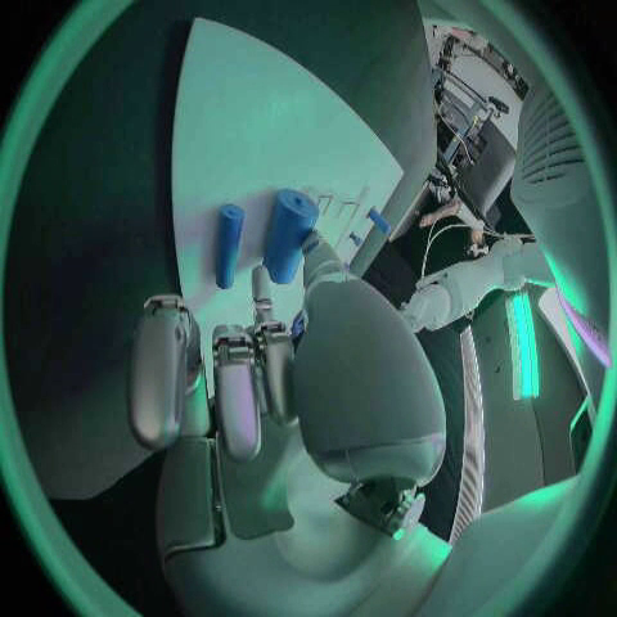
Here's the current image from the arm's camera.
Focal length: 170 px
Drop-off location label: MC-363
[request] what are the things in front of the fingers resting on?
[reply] They're on a pale, flat board or tabletop.
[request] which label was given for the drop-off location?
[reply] MC-363
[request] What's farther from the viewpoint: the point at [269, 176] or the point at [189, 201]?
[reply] the point at [269, 176]
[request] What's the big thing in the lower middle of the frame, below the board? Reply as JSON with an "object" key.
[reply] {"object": "robot hand"}
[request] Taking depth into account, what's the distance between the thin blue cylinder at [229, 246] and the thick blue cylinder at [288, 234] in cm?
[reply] 4.2 cm
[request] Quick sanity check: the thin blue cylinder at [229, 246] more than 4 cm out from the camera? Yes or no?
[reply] yes
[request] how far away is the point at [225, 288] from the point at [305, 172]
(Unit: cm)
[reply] 9.7 cm
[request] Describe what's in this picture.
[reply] A fisheye wrist view of a grey robot hand reaching toward blue cylinders on a pale board, with another robot arm and some cluttered equipment off to the right.
